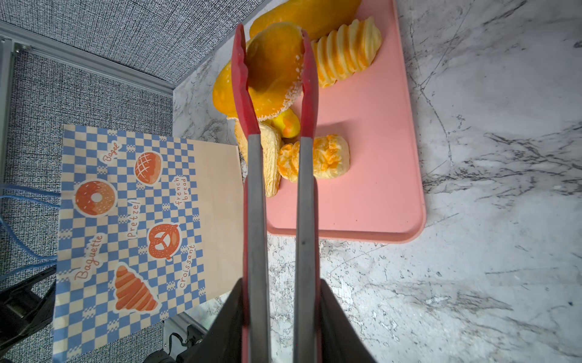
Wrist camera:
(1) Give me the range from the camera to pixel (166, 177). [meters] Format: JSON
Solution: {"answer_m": 0.350}
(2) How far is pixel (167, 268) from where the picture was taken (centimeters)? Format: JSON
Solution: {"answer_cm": 32.2}
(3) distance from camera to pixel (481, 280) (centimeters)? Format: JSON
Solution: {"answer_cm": 20.4}
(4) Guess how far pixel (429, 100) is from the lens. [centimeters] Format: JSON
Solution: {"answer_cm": 23.9}
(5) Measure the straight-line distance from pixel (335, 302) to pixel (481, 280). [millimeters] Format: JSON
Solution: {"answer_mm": 227}
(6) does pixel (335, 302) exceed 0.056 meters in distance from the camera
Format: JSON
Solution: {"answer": true}
